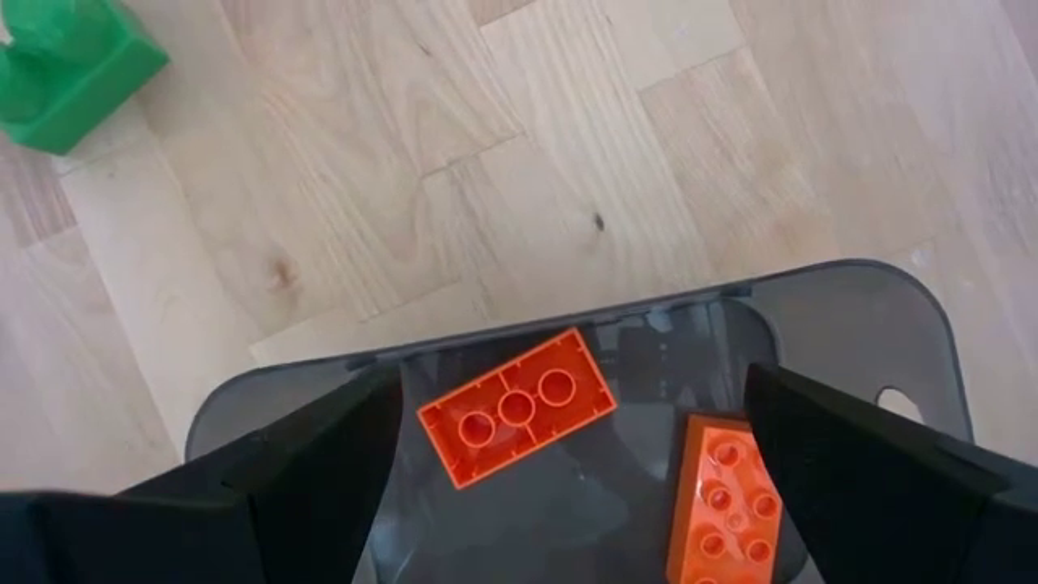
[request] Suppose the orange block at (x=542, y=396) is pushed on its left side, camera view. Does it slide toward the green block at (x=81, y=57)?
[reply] no
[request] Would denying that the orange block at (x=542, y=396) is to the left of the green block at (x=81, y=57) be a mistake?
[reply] no
